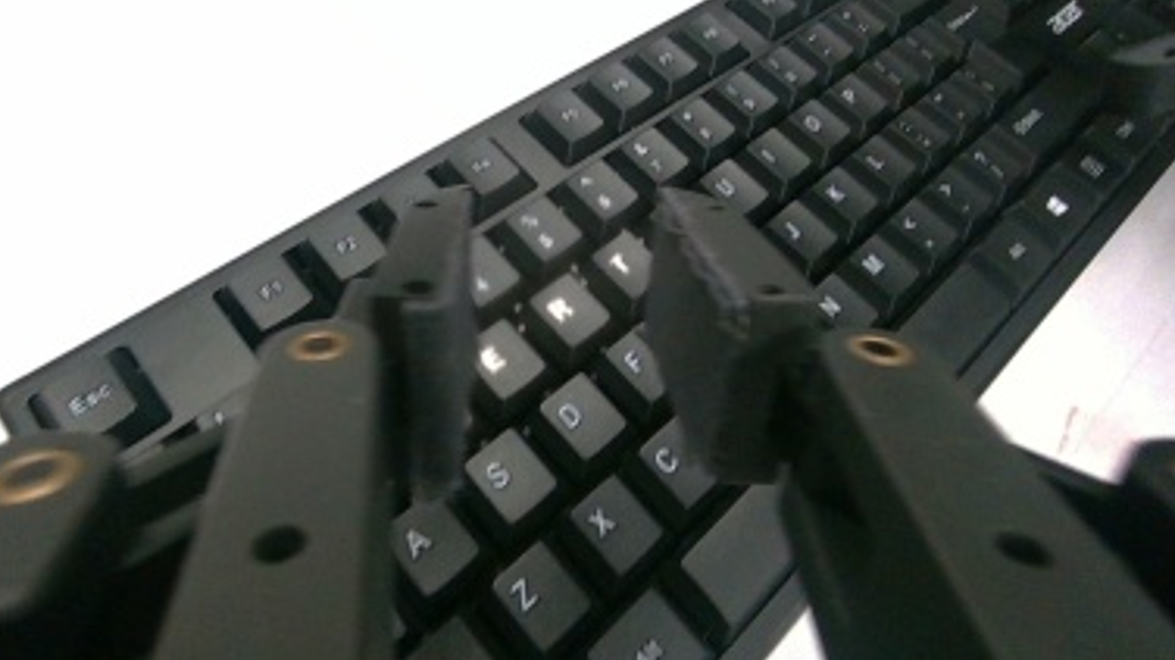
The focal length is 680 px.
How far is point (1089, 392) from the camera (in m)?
0.17
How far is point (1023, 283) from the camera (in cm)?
17.0
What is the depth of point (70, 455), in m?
0.06
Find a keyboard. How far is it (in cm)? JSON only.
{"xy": [935, 167], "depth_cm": 18.9}
